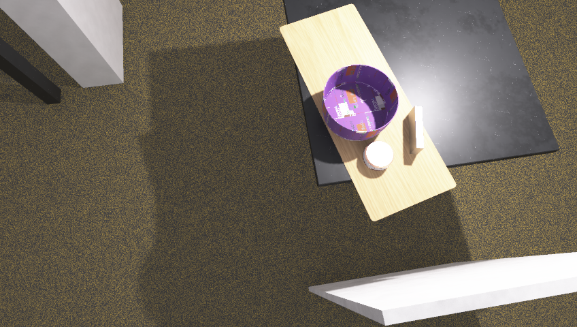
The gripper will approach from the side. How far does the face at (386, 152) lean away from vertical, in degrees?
about 90°
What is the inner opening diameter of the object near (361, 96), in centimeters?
about 21.0 cm
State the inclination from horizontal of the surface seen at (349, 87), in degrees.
about 1°
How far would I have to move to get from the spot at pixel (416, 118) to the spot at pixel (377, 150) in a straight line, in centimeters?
about 15.3 cm
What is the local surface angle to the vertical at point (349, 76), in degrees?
about 7°
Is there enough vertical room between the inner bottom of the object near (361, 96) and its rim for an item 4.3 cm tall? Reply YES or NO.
YES
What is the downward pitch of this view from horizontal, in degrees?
about 72°
